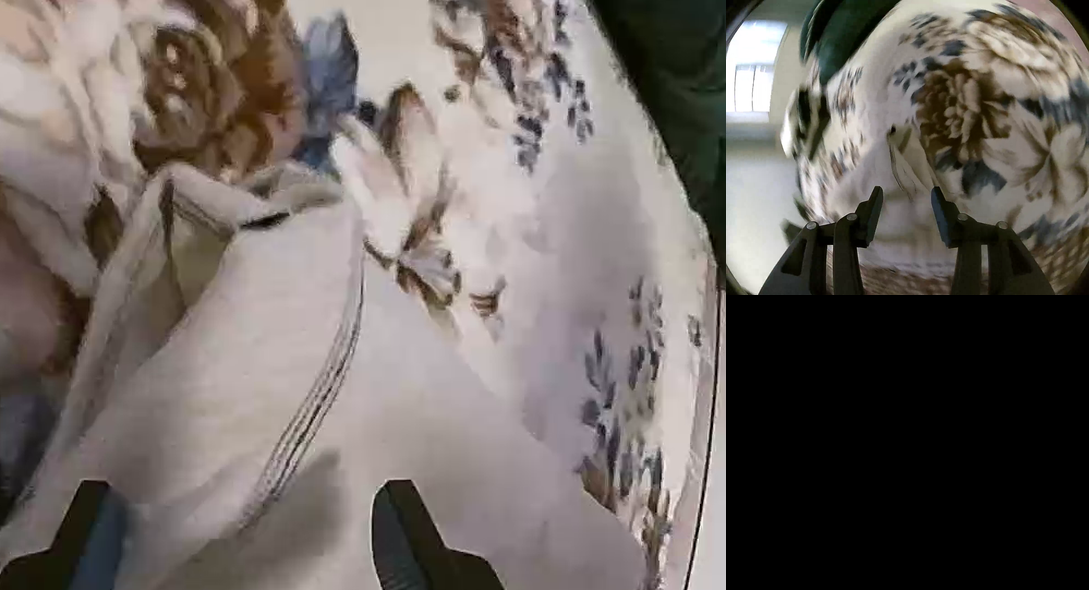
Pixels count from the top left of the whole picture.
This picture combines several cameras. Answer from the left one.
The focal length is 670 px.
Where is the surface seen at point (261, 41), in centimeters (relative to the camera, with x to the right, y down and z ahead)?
(-3.2, -8.8, 21.8)

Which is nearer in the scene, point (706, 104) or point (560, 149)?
point (560, 149)

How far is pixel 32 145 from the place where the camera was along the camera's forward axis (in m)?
0.146

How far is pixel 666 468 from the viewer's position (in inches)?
23.49

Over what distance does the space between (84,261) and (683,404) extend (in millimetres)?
655

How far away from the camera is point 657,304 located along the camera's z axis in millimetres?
578

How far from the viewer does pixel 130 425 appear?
12.7 cm

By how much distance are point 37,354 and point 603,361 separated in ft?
1.295

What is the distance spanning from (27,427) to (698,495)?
80.5 centimetres

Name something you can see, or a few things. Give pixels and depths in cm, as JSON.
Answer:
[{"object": "small cream garment", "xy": [270, 409], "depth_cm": 13.7}]

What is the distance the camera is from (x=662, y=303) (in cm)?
59.0

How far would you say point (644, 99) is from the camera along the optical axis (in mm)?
610

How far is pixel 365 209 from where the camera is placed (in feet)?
0.835

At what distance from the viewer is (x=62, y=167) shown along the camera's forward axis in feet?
0.503

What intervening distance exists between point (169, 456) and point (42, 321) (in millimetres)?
49

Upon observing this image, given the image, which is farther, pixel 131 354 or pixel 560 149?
pixel 560 149

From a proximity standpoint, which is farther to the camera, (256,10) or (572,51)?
(572,51)

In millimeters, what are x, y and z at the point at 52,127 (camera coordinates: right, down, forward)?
(-77, -43, 151)
